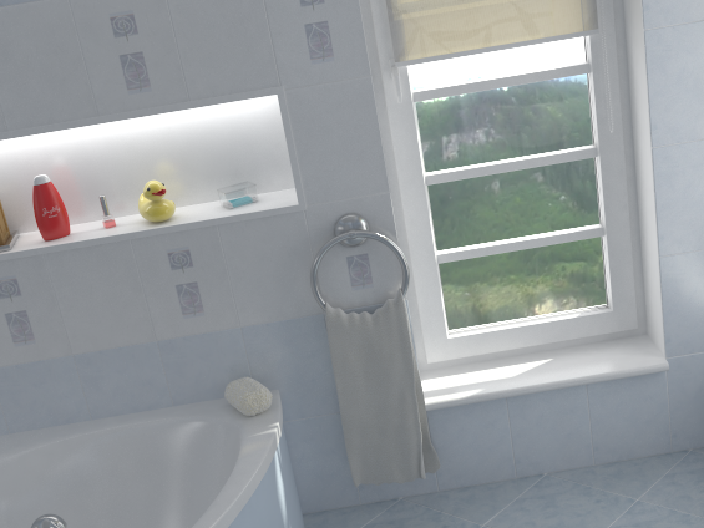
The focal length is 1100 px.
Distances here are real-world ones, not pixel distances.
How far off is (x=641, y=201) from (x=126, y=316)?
159cm

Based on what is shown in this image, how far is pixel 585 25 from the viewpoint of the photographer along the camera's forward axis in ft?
10.6

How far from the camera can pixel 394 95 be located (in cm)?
329

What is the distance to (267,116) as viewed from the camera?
3.30 metres

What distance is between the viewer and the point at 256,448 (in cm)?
301

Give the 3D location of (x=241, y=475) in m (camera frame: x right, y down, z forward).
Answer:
(-0.29, 0.55, 2.89)

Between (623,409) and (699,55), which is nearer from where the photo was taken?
(699,55)

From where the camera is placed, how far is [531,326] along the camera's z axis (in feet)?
11.6

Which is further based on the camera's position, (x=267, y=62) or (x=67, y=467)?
(x=67, y=467)

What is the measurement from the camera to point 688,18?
10.0 ft

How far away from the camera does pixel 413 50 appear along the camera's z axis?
3234mm

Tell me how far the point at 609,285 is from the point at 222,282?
1225 millimetres

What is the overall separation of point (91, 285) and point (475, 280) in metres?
1.17

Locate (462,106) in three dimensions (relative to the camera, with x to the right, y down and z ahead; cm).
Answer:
(33, -47, 332)

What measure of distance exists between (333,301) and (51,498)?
1.01m

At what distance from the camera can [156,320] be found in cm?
329

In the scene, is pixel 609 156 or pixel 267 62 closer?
pixel 267 62

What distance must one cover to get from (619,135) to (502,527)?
1233mm

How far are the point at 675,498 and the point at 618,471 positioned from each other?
242 millimetres

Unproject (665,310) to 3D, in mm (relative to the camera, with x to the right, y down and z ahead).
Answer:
(955, 141, 3322)

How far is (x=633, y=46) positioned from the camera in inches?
126
